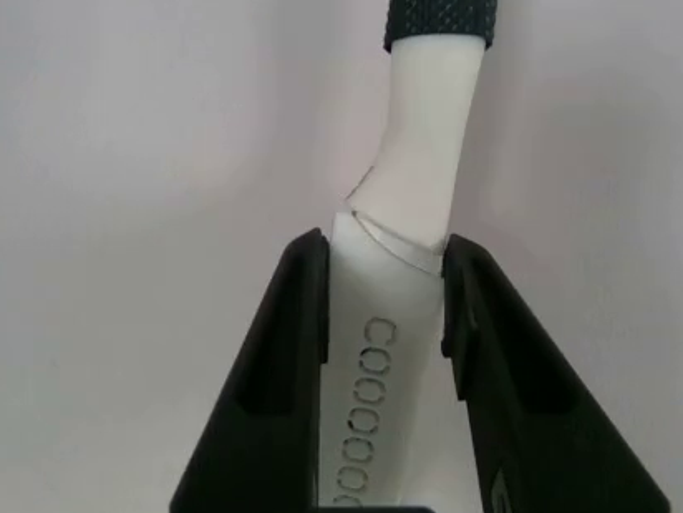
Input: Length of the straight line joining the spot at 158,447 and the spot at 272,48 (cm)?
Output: approx. 11.9 centimetres
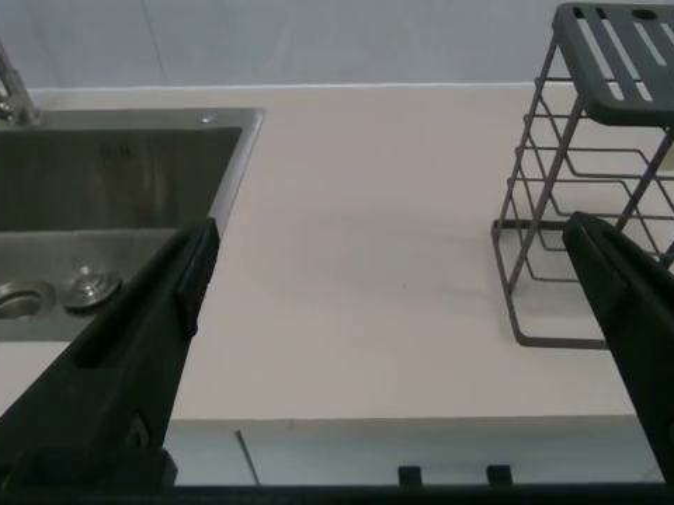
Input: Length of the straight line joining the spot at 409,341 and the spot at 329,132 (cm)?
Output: approx. 35.8 centimetres
